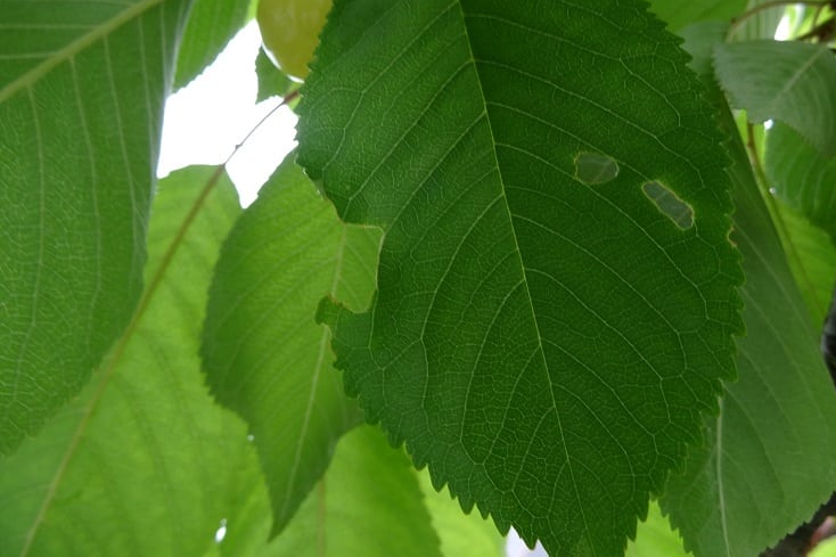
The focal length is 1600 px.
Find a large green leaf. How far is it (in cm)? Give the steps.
Location: (285, 330)
Edges: (275, 532), (292, 156)
Size in the image = sqrt((292 - 275)**2 + (532 - 156)**2) = 376 px
Physical size ~ 6.8 cm
Distance from the camera = focal length * physical size / size in the image = 1600 * 6.8 / 376 = 28.9 cm
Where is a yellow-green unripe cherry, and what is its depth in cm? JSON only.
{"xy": [296, 14], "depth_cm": 27.4}
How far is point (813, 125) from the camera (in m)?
0.258
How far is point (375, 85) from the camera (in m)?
0.220
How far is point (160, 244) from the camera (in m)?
0.318
